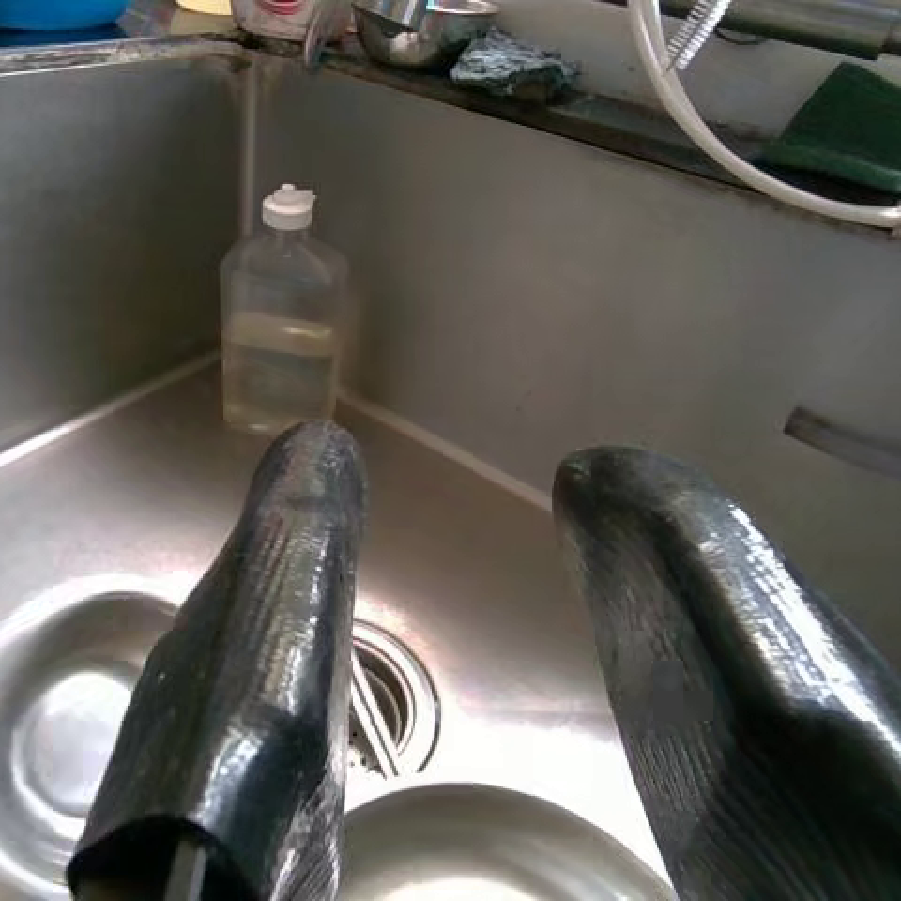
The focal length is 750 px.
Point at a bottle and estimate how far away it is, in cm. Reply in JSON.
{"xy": [282, 318], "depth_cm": 48.4}
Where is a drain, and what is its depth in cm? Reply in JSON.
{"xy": [383, 697], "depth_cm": 38.3}
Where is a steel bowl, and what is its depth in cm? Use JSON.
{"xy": [503, 845], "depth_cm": 30.0}
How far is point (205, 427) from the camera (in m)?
0.54
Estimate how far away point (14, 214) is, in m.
0.41
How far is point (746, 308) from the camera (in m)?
0.38
